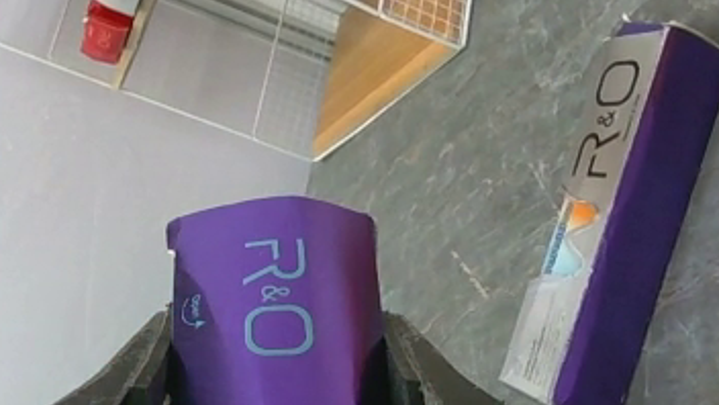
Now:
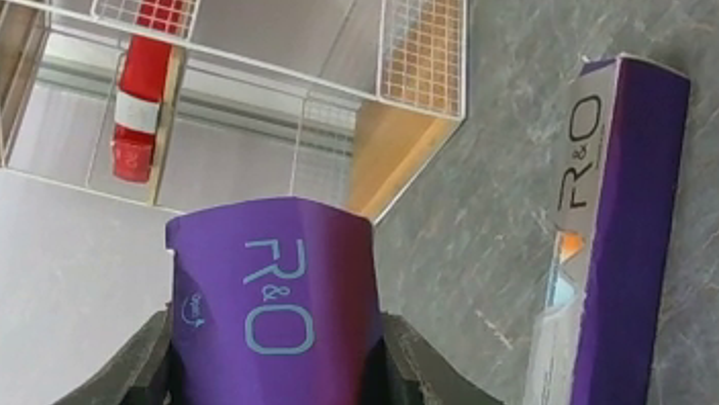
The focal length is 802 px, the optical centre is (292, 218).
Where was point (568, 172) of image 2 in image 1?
[590, 138]
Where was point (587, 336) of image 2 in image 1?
[586, 313]
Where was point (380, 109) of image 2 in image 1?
[371, 20]
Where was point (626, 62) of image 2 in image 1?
[674, 31]
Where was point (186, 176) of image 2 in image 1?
[154, 61]
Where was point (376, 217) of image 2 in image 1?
[350, 134]
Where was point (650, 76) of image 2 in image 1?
[696, 50]
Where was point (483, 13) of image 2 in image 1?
out of view
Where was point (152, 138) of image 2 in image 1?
[129, 20]
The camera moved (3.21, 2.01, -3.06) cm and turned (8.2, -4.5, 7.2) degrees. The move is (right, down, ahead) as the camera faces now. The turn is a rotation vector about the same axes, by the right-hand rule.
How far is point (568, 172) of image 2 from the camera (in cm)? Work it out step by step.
Same point in image 1: (590, 138)
Lens distortion: small
Corrected for the turn = (590, 138) rotated by (-8.2, 4.5, -7.2) degrees = (656, 210)
Shift in x = 656 − 568 = 88 px
Pixels from centre = 656 − 292 = 364 px
Depth = (focal length × move right − pixels from centre × move ahead) / shift = (802 × 3.21 − 364 × (-3.06)) / 88 = (2574.42 − (-1113.84)) / 88 = 3688.26 / 88 = 41.9 cm
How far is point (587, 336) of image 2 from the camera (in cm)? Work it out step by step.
Same point in image 1: (586, 313)
Lens distortion: small
Corrected for the turn = (586, 313) rotated by (-8.2, 4.5, -7.2) degrees = (686, 393)
Shift in x = 686 − 587 = 99 px
Pixels from centre = 686 − 292 = 394 px
Depth = (focal length × move right − pixels from centre × move ahead) / shift = (802 × 3.21 − 394 × (-3.06)) / 99 = (2574.42 − (-1205.64)) / 99 = 3780.06 / 99 = 38.2 cm
